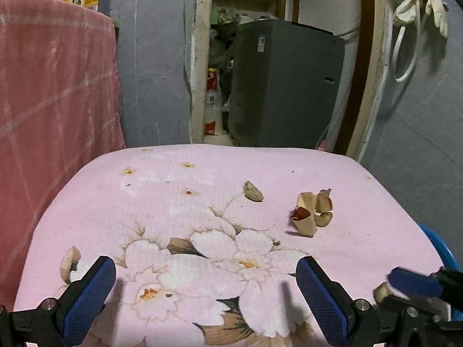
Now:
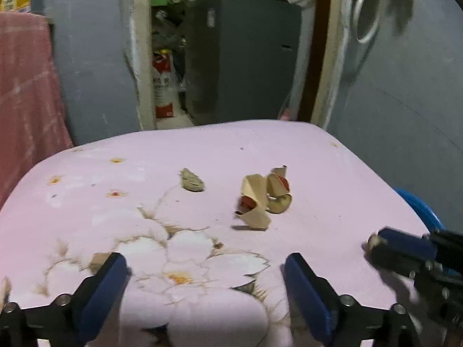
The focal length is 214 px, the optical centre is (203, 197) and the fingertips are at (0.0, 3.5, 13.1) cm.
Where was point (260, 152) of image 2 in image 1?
[308, 176]
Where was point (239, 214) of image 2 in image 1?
[295, 220]
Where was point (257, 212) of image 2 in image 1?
[310, 220]
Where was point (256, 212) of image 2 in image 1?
[308, 220]
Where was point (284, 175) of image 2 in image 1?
[329, 196]
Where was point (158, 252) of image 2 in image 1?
[229, 243]
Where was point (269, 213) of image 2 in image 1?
[315, 225]
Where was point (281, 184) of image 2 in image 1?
[327, 203]
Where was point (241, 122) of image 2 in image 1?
[290, 148]
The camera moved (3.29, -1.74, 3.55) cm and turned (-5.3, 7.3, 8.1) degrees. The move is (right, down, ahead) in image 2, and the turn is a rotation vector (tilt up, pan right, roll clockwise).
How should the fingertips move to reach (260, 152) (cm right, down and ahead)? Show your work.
In image 1: (308, 176)
Lens distortion: too large to triangulate
Depth by eye ~ 23.0 cm
Right of the camera ~ 6.3 cm
Down from the camera ~ -5.1 cm
From the fingertips = (right, down, depth) - fingertips = (6.3, -5.1, 23.0) - (0.0, 3.5, 13.1) = (6.3, -8.6, 9.9) cm
Between the fingers? no
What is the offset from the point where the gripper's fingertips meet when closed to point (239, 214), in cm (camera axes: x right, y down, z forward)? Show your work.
In image 1: (295, 220)
Lens distortion: too large to triangulate
Depth by eye ~ 14.7 cm
Right of the camera = (x - centre x) * depth / focal length = (239 - 203) * 14.7 / 214 = 2.5 cm
Down from the camera = (y - centre y) * depth / focal length = (214 - 197) * 14.7 / 214 = 1.2 cm
From the fingertips = (right, down, depth) - fingertips = (2.5, 1.2, 14.7) - (0.0, 3.5, 13.1) = (2.5, -2.3, 1.6) cm
Between the fingers? no
